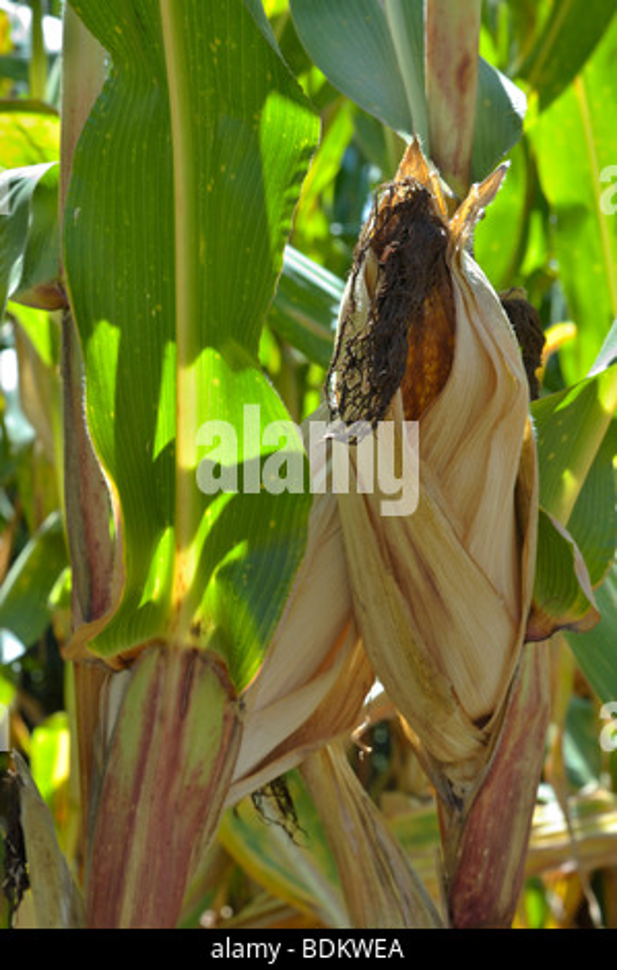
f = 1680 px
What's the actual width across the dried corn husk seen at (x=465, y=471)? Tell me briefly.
It measures about 2.8 in.
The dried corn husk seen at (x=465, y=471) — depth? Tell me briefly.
Its depth is about 24.5 in.
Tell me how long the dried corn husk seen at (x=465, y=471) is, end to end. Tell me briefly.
It measures roughly 9.6 in.
